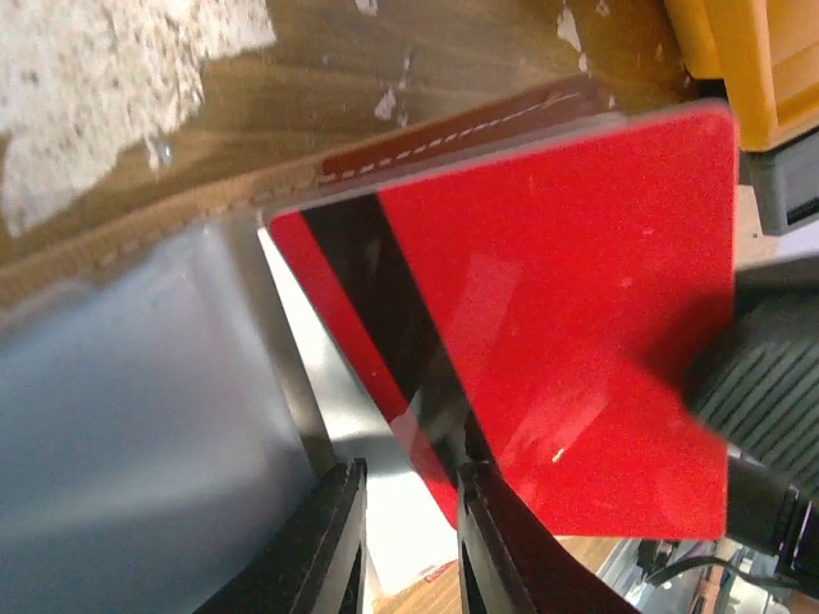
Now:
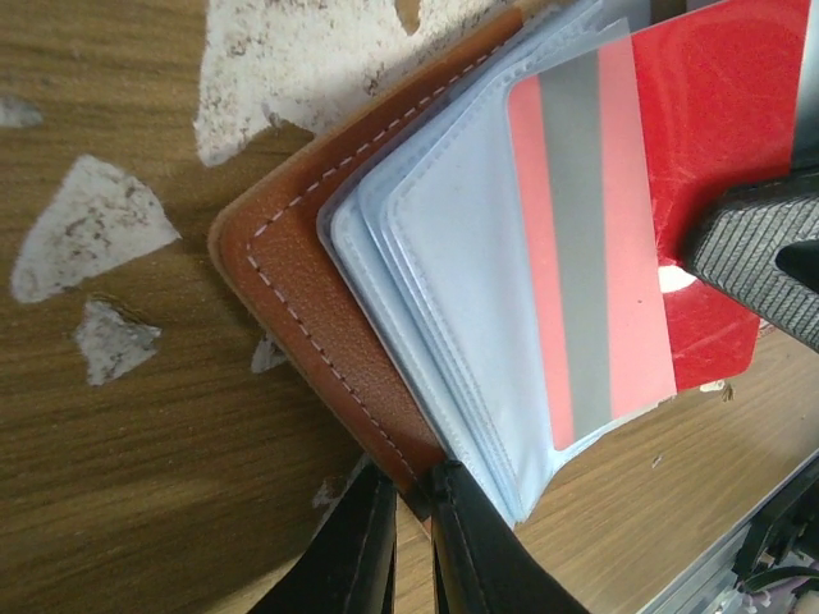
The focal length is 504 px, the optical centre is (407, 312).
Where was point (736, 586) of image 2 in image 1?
[643, 579]
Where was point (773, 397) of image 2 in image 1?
hidden
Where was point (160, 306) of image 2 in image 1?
out of view
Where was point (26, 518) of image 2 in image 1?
out of view
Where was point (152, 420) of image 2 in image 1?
out of view
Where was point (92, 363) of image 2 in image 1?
out of view
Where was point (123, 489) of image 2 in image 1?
out of view
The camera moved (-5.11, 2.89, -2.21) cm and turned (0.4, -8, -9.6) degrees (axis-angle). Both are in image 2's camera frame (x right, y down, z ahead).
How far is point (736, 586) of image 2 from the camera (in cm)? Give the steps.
Match in image 1: (643, 579)
Lens distortion: small
Corrected for the turn = (643, 579) rotated by (-0.4, 8, 9.6) degrees = (682, 648)
Shift in y = 648 − 586 = 62 px
Pixels from centre = 648 − 312 = 336 px
Depth = (focal length × move down − pixels from centre × move ahead) / shift = (504 × 2.89 − 336 × (-2.21)) / 62 = (1456.56 − (-742.56)) / 62 = 2199.12 / 62 = 35.5 cm
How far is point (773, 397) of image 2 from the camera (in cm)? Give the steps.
Match in image 1: hidden, so can't triangulate
Depth by eye ≈ 25.7 cm
